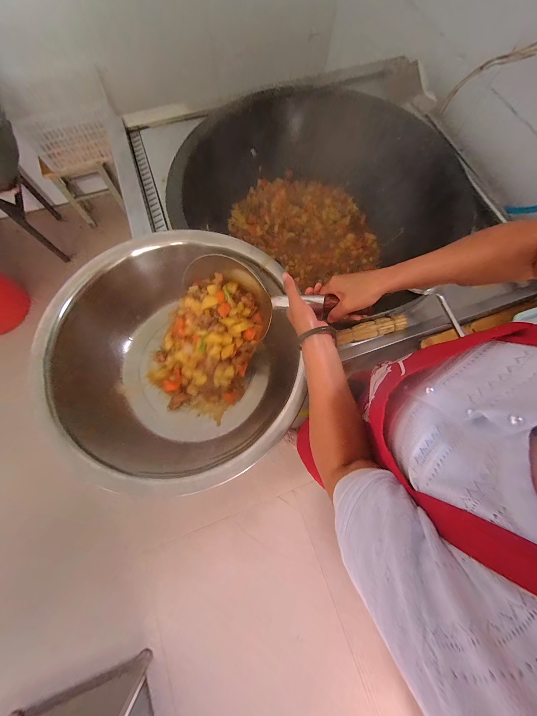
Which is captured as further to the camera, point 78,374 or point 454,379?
point 78,374

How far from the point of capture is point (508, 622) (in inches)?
4.96

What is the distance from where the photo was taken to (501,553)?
0.472 ft

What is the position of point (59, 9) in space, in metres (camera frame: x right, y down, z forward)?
(-1.175, -1.961, 1.349)

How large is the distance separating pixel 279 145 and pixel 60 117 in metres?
1.236

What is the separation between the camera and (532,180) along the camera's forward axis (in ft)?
3.083

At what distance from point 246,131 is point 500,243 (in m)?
1.212

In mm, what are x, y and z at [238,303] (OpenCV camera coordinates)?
(-73, -130, 576)

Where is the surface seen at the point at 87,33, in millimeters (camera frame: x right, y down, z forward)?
(-1113, -1992, 1474)

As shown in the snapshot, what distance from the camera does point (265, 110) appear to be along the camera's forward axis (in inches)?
40.50

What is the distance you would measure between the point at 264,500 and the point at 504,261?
140.5 cm

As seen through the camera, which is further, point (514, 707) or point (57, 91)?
point (57, 91)

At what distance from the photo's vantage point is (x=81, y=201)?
180.3cm

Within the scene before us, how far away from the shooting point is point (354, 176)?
1.203m

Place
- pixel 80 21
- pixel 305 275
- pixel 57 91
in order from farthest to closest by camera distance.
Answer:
1. pixel 80 21
2. pixel 57 91
3. pixel 305 275

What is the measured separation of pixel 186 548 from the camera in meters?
1.538

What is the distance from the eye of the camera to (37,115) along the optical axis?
1.255 meters

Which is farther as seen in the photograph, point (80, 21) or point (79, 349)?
point (80, 21)

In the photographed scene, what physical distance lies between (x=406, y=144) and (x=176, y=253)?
45.06 inches

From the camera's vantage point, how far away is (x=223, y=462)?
43.8cm

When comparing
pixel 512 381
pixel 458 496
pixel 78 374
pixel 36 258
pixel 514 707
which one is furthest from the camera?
pixel 36 258

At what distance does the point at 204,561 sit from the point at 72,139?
104.87 inches

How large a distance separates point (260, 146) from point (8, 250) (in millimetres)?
1961
